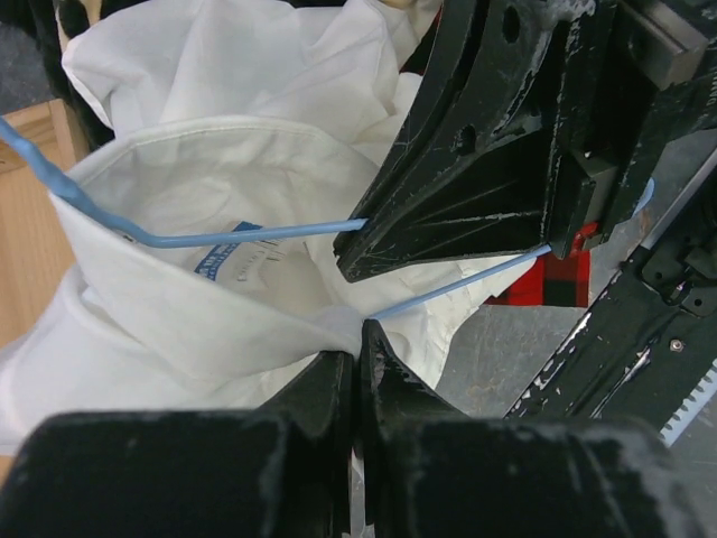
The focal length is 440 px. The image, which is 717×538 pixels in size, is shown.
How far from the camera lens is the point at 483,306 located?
41.8 centimetres

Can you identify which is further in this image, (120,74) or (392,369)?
(120,74)

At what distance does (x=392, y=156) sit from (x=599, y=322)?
33.6cm

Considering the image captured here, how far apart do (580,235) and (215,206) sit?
0.14m

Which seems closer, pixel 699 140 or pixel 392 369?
pixel 392 369

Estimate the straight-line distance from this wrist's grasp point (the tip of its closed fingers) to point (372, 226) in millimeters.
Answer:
36

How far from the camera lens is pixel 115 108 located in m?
0.41

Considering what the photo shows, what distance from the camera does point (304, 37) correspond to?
1.313 feet

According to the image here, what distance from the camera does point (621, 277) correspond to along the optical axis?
0.40 metres

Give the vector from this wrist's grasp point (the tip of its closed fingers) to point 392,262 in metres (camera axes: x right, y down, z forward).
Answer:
(0.013, -0.021, 0.027)

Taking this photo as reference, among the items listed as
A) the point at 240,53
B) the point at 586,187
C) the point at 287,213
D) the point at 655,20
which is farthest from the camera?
the point at 240,53

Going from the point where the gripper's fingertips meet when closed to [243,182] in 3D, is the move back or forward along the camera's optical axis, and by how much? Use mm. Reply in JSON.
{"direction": "forward", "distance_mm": 41}

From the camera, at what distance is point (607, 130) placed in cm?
12.0

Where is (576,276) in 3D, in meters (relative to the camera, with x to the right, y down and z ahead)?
(0.194, 0.007, 0.400)

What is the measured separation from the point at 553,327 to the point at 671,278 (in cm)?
10.9

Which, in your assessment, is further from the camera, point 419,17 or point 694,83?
point 419,17

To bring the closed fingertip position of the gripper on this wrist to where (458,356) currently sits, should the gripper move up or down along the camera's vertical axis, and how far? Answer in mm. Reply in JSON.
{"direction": "down", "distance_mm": 66}

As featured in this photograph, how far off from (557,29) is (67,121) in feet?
1.58

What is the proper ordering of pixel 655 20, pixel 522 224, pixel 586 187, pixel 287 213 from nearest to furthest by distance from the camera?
pixel 655 20 < pixel 586 187 < pixel 522 224 < pixel 287 213

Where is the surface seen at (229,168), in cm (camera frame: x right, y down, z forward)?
(-5.7, -4.2, 18.2)

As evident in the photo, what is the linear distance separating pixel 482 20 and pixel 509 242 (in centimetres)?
8.3

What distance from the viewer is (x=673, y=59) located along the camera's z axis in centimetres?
8.4

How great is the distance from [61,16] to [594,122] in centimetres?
46.3

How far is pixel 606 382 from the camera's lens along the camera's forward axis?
1.311 ft

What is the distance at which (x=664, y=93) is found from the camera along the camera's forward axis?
3.94 inches

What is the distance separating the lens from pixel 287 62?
0.39 m

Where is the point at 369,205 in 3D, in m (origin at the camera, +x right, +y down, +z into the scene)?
(0.001, -0.023, 0.162)
